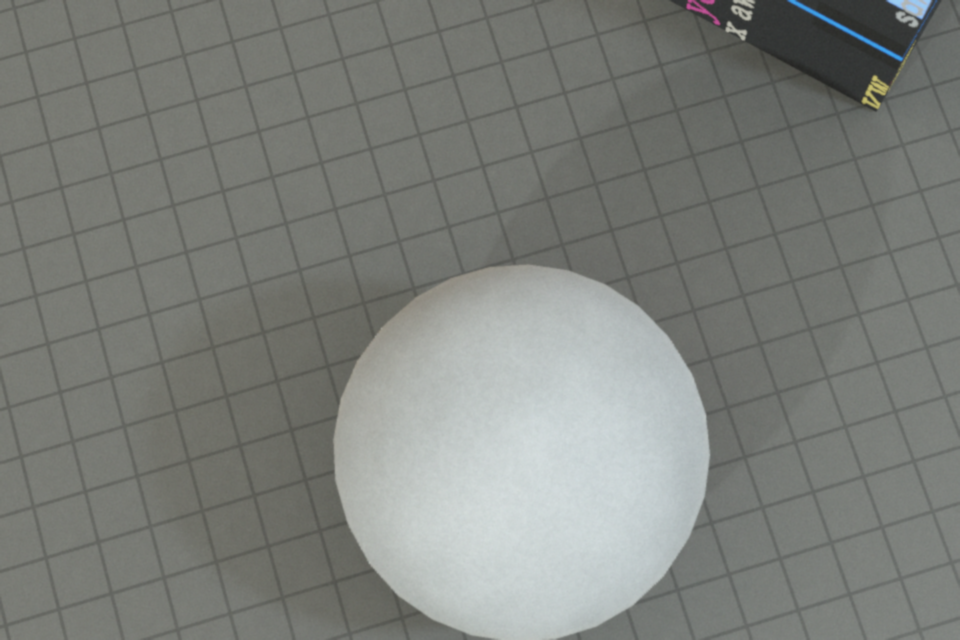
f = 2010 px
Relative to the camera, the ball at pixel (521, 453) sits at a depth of 0.326 meters.
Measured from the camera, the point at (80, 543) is 0.389 meters away.
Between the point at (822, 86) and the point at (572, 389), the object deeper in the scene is the point at (822, 86).
